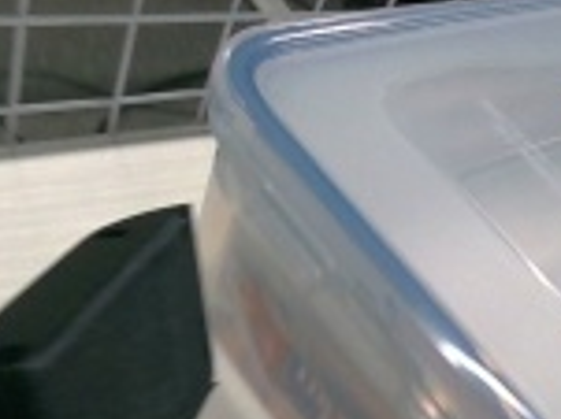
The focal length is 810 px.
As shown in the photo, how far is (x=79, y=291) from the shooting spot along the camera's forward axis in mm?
86

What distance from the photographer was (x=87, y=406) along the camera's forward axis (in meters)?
0.080

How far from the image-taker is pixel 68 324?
79mm

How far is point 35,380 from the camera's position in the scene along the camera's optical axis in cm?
7.3

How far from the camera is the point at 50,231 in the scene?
17.82 inches

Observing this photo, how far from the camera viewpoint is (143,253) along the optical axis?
0.304 ft

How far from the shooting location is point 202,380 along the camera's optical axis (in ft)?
0.346

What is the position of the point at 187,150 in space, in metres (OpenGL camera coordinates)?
(-0.054, 0.036, -0.525)

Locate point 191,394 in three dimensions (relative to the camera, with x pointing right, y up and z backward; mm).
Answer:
(-11, -23, -102)

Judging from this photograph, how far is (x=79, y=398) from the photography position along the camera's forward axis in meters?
0.078

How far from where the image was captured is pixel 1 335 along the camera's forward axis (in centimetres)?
7.9
